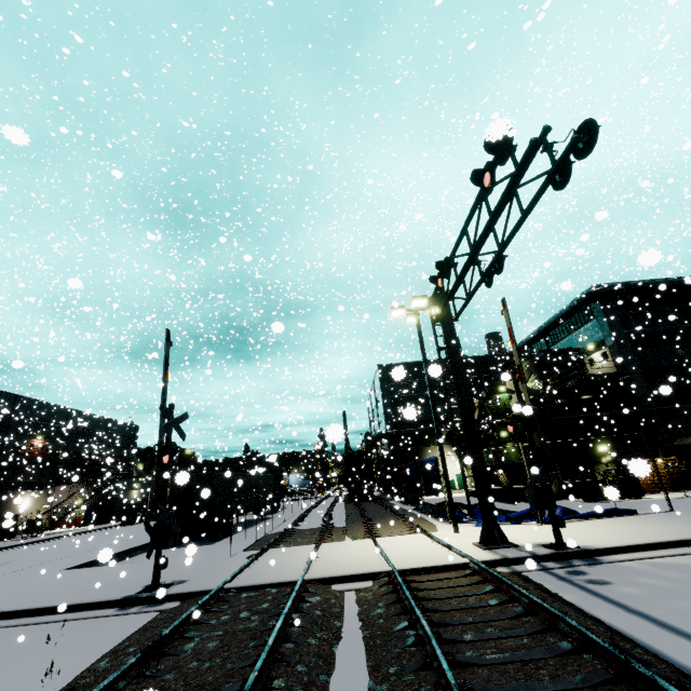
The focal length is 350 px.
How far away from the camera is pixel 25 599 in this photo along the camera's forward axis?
32.1 ft

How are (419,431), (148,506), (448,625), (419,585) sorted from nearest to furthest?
(448,625) → (419,585) → (419,431) → (148,506)

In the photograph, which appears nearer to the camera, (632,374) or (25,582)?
(25,582)

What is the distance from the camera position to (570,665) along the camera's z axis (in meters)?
4.49

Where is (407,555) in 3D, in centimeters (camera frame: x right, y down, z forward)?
(190, 642, 1056)

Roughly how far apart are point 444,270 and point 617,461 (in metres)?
17.8

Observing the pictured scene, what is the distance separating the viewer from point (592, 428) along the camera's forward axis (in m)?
23.7

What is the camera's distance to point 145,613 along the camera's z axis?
8.45 m

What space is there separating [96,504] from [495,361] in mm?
52723

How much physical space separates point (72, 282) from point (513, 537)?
1387cm

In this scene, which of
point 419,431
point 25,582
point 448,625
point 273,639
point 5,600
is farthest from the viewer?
point 419,431

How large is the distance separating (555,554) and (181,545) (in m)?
20.4

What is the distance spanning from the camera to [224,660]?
5504 mm

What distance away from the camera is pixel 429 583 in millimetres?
8297

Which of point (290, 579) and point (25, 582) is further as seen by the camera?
point (25, 582)

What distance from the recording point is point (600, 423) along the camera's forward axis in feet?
78.2

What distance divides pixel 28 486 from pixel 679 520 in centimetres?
5545

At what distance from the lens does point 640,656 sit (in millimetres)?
4586

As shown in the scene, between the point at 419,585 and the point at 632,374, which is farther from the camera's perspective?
the point at 632,374

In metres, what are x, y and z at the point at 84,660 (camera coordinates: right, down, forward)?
(-4.71, 5.69, 6.24)

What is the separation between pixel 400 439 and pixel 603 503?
21901 millimetres

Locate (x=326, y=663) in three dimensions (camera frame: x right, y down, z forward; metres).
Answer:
(-0.29, 4.84, 5.26)

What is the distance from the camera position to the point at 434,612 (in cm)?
655
